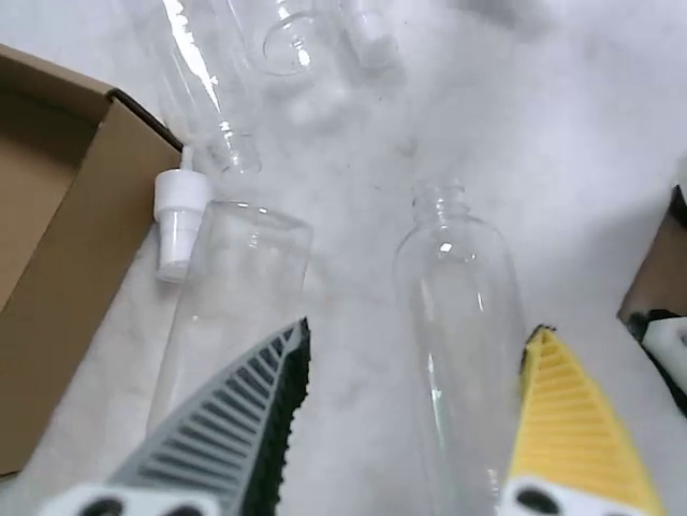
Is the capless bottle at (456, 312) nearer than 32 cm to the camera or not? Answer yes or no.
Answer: yes
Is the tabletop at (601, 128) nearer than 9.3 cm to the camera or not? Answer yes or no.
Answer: no
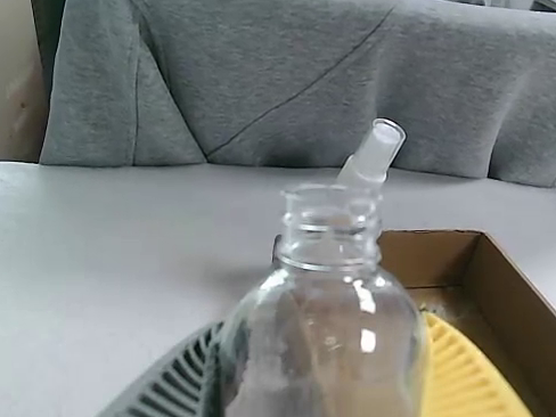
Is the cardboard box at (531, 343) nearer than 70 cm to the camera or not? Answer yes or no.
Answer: yes
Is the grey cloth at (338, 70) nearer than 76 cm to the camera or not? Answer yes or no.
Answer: yes
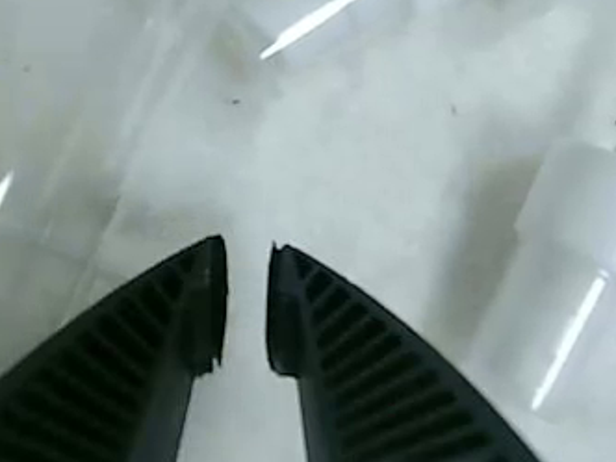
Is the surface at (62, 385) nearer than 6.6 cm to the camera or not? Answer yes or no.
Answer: no
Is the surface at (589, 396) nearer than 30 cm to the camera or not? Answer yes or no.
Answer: yes
